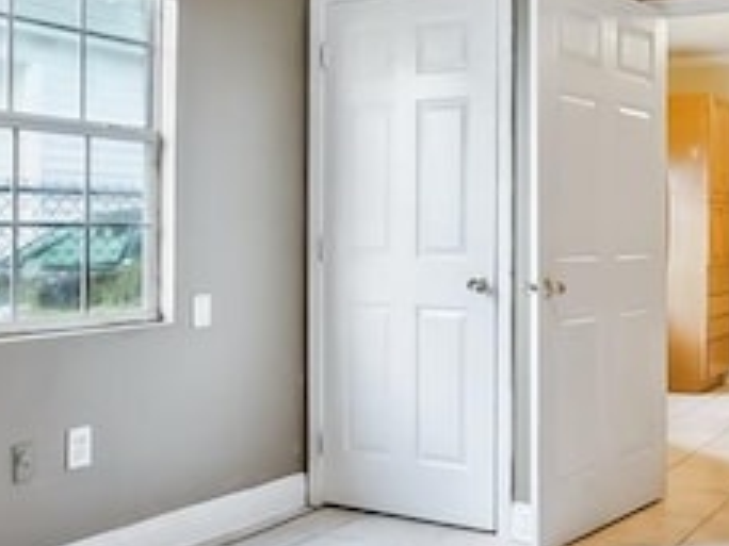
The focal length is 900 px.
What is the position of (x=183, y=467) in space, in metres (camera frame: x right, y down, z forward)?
(-0.60, 0.69, 3.44)

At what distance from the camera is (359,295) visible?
3.68m

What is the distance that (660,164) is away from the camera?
3.56 metres

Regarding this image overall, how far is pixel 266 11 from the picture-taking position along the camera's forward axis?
367 cm

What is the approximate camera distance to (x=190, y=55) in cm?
341

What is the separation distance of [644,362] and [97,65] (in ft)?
7.42

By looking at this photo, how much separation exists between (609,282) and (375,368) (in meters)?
0.99

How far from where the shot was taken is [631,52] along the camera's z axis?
11.3ft

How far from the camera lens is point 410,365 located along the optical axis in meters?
3.52

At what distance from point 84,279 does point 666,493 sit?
2414 millimetres

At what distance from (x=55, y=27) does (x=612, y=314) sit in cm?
213

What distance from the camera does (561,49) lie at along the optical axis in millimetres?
3109

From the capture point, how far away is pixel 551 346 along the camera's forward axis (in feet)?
10.2

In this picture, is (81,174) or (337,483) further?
(337,483)

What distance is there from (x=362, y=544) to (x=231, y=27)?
198 cm

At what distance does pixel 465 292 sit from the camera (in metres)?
3.36

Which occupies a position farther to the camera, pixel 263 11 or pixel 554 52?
pixel 263 11

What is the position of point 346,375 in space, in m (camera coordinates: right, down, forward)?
(-0.04, 0.41, 3.73)

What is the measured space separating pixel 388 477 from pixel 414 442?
20 centimetres

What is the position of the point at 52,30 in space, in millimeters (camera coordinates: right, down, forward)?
(-926, -763, 3091)
